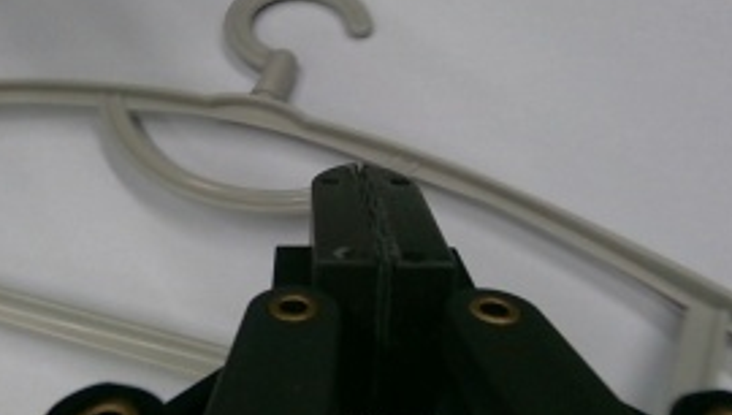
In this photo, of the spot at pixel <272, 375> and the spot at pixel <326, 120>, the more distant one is the spot at pixel <326, 120>.
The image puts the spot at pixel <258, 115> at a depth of 0.23 m.
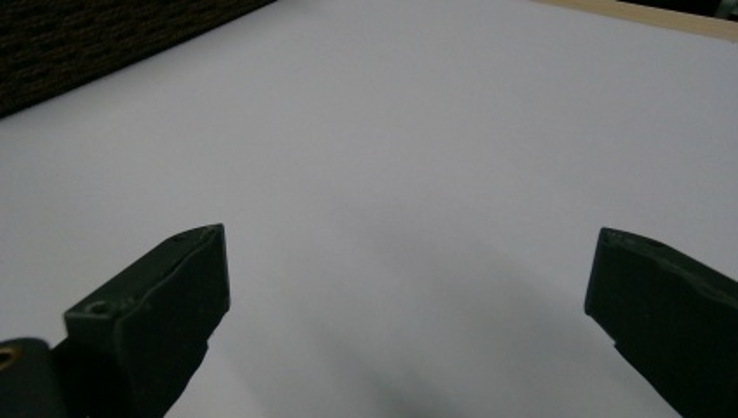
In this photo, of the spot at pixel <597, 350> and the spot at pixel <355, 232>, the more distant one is the spot at pixel <355, 232>.
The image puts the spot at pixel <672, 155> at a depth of 0.22 m.
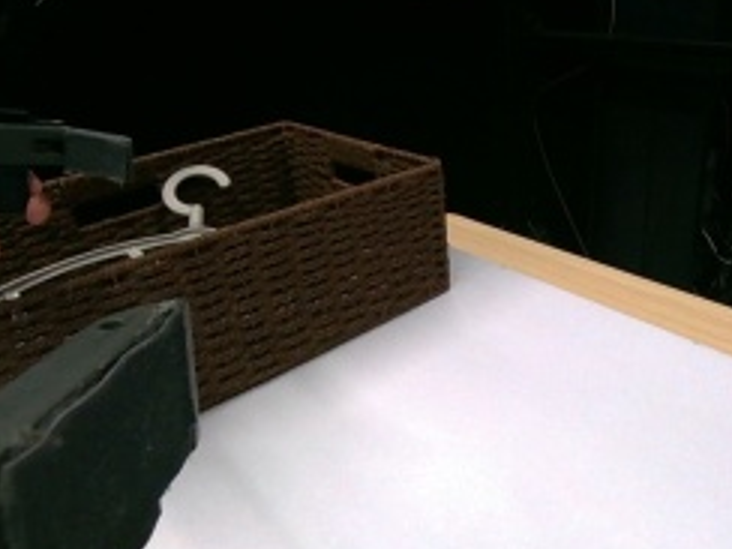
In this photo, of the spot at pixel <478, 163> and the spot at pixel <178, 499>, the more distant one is the spot at pixel <478, 163>.
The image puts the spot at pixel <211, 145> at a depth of 0.70 m.
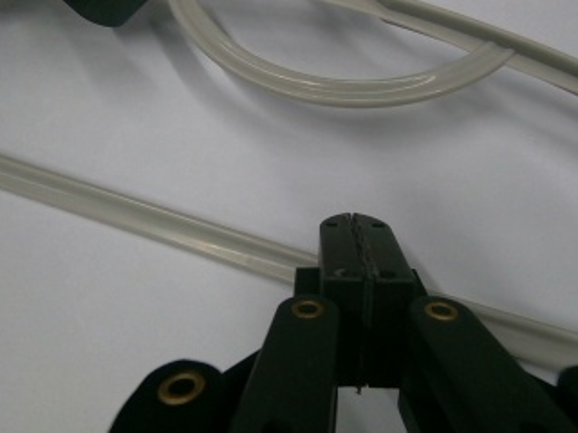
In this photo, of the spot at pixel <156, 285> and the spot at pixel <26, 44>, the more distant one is the spot at pixel <26, 44>.
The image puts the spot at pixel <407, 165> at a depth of 0.13 m.
